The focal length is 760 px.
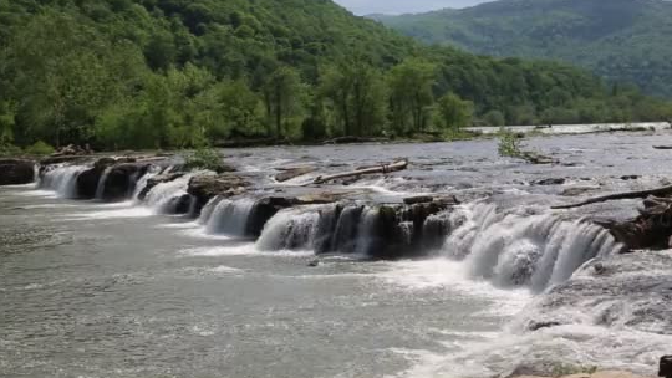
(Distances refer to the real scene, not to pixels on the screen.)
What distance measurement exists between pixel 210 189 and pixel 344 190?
6574 millimetres

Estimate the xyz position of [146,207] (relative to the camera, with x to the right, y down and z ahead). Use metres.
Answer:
(-9.70, 0.92, 38.97)

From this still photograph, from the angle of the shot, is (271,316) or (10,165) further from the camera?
(10,165)

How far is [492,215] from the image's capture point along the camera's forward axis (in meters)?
22.0

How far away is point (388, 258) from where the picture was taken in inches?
914

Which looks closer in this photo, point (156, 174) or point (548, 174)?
point (548, 174)

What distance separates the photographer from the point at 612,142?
64640mm

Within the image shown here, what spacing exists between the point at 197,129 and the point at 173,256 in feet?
172

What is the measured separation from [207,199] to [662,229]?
2066 centimetres

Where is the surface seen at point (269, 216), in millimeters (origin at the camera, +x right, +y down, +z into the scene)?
(-2397, 1008, 27477)

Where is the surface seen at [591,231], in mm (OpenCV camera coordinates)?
(5978, 1004, 17863)

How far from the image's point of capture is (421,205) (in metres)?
23.9

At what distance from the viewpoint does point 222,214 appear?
96.9 feet

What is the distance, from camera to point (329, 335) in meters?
14.9

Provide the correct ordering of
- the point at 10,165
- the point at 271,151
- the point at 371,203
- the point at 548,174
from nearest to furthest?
1. the point at 371,203
2. the point at 548,174
3. the point at 10,165
4. the point at 271,151

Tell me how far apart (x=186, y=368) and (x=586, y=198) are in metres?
14.2

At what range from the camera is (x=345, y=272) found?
2105 cm

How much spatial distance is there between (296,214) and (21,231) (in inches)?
469

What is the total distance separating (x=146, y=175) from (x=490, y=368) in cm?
3551

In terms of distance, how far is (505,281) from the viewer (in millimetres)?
18795

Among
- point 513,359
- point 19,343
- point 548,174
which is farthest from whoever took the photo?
point 548,174

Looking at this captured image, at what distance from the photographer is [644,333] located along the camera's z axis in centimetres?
1184

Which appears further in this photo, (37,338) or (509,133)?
(509,133)
